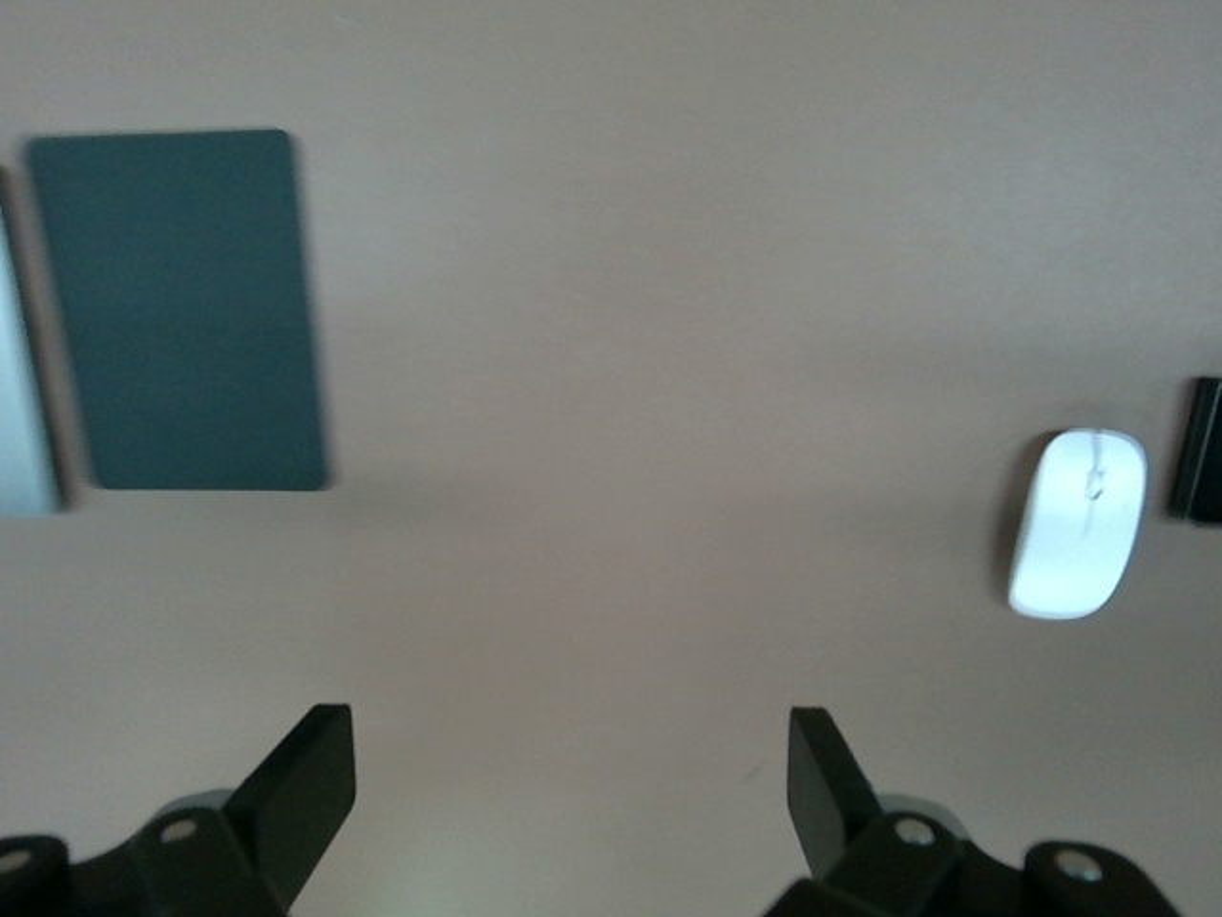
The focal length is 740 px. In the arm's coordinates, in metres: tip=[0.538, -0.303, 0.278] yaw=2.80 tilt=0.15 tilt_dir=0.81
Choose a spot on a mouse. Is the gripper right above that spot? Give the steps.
Mouse: pixel (1077, 522)
Spot straight below the gripper: (628, 466)
Error right in the image ≈ 0.249 m
Error up in the image ≈ -0.027 m
Image right, in the arm's axes = (cos(yaw), sin(yaw)) = (cos(2.80), sin(2.80)) = (-0.942, 0.335)
Image up, in the arm's axes = (-sin(yaw), cos(yaw)) = (-0.335, -0.942)
Move = error right · image right + error up · image up = 0.249 · (-0.942, 0.335) + (-0.027) · (-0.335, -0.942) = (-0.226, 0.109) m
New position = tip + move = (0.538, -0.303) + (-0.226, 0.109) = (0.312, -0.194) m
Distance to move = √((-0.226)² + 0.109²) = 0.251 m
Lined up (within 0.02 m)? 0.251 ≥ 0.02, so no
